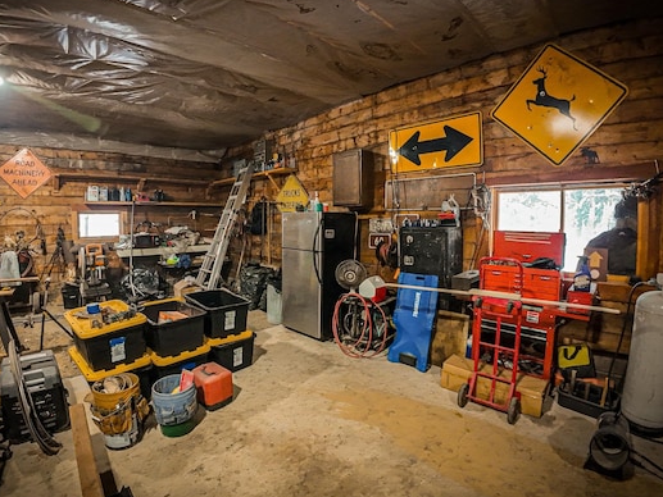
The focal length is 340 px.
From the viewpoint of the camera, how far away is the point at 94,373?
8.58 ft

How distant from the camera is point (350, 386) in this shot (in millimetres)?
3236

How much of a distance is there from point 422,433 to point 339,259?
2320mm

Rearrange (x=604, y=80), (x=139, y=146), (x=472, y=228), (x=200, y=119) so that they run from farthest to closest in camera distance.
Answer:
(x=139, y=146) > (x=200, y=119) > (x=472, y=228) > (x=604, y=80)

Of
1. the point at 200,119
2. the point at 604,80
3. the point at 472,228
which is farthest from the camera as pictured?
the point at 200,119

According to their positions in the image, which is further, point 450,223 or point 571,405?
point 450,223

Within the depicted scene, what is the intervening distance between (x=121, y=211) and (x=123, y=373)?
512 cm

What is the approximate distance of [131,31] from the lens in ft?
8.57

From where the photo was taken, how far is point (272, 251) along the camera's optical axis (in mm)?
6339

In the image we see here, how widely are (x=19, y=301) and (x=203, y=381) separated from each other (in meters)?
4.89

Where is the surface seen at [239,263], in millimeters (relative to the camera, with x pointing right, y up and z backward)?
(-1950, -287, -7059)

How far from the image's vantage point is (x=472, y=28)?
282 cm

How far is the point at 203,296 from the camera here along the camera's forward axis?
386cm

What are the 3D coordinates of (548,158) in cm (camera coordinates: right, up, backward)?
(198, 84, -316)

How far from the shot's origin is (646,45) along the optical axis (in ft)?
8.85

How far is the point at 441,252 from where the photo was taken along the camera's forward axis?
3.55 meters

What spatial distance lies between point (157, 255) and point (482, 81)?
6.40 meters

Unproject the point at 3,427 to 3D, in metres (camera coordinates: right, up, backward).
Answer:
(-2.30, -1.25, -2.36)

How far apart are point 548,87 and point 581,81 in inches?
9.4

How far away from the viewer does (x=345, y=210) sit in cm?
499

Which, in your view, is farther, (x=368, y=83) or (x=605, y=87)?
(x=368, y=83)

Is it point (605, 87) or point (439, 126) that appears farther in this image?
point (439, 126)

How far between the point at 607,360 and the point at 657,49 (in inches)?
99.5
